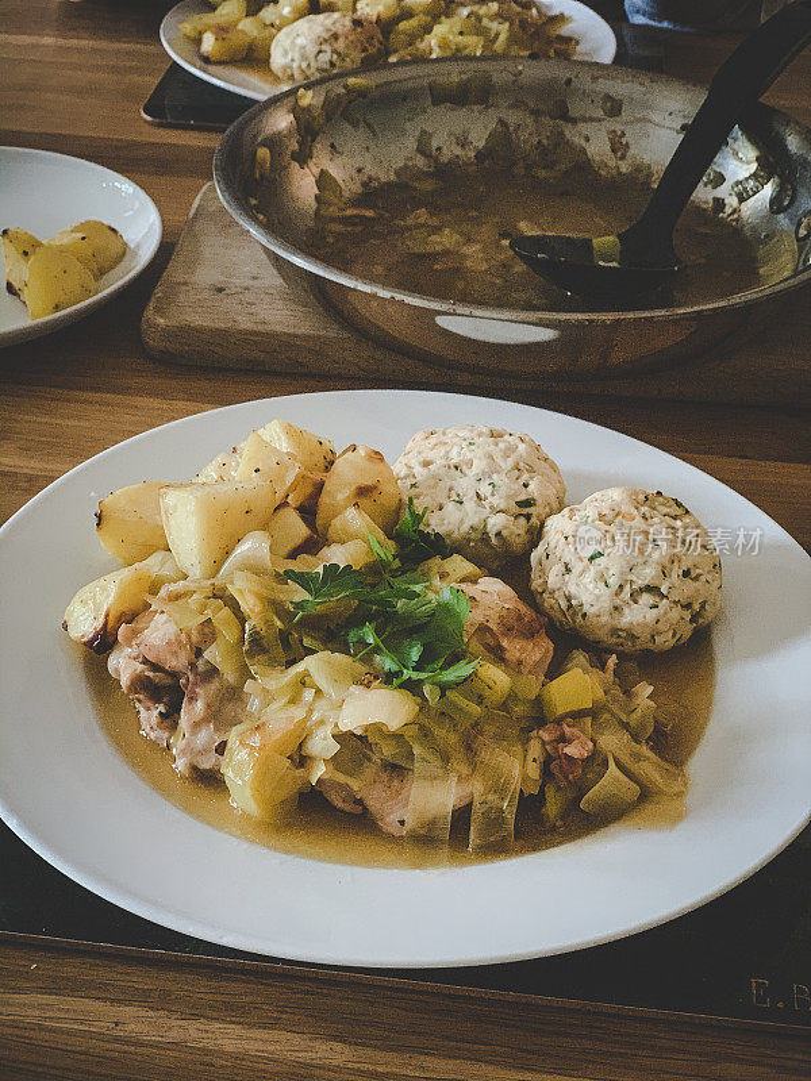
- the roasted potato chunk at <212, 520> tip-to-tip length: 41 mm
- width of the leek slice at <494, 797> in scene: 14 mm
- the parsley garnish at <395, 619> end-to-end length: 69 mm
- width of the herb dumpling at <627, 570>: 66 mm
